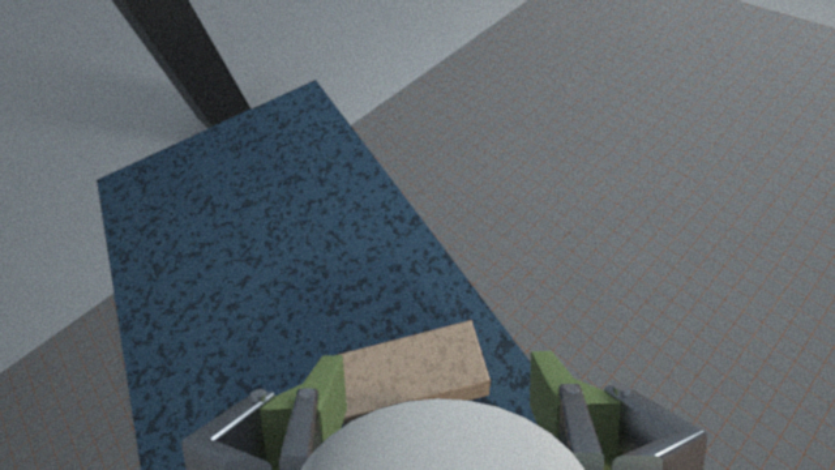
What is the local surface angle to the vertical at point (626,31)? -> approx. 90 deg
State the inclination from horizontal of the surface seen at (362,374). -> approx. 0 deg
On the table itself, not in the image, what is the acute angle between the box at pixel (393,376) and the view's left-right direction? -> approx. 12 deg
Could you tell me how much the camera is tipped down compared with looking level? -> approx. 56 deg
